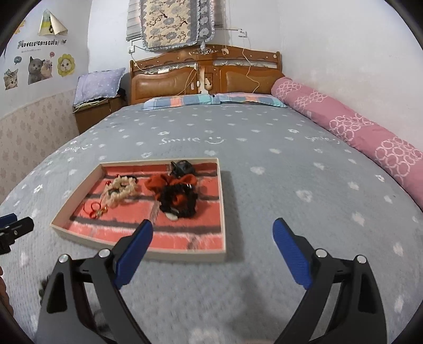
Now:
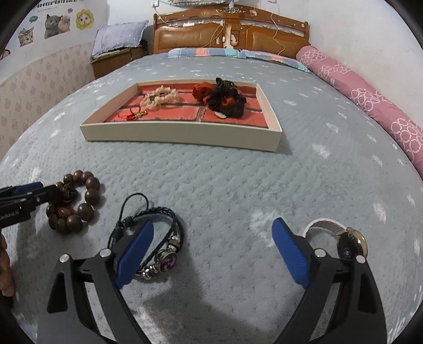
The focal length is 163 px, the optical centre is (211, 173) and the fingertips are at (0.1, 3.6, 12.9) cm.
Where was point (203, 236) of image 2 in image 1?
out of view
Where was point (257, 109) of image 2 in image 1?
[215, 196]
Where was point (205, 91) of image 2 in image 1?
[155, 189]
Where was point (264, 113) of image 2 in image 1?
[220, 204]
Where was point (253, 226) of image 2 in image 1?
[192, 342]
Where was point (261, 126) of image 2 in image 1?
[212, 231]
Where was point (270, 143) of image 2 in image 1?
[215, 257]
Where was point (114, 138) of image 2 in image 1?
[80, 242]
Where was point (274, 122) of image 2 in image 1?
[223, 228]
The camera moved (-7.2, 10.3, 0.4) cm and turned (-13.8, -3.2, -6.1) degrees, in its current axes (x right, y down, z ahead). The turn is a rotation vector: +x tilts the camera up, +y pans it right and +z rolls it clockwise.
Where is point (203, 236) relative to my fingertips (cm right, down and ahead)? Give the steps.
In image 1: out of view, so can't triangulate
Depth ≈ 13.6 cm
Right of the camera ≈ -0.8 cm
Down from the camera ≈ 5.5 cm
From the fingertips = (right, down, depth) - fingertips = (-0.8, 5.5, 13.6) - (0.1, 3.6, 12.9) = (-0.9, 1.9, 0.7) cm
Between the fingers? no
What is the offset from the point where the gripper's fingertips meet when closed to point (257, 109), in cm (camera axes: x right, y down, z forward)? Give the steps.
In image 1: (215, 196)
Lens distortion: too large to triangulate
Depth ≈ 31.4 cm
Right of the camera ≈ 9.6 cm
Down from the camera ≈ -13.5 cm
From the fingertips = (right, down, depth) - fingertips = (9.6, -13.5, 31.4) - (0.1, 3.6, 12.9) = (9.5, -17.1, 18.5) cm
Between the fingers? no
